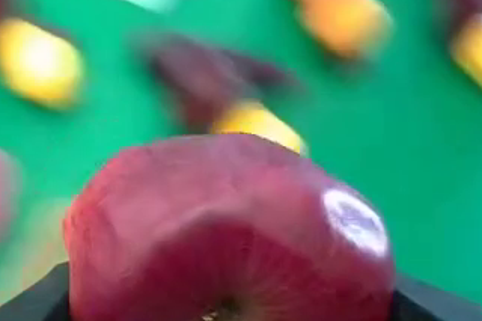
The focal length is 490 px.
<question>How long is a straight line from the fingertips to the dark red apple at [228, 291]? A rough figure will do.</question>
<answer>3 centimeters</answer>
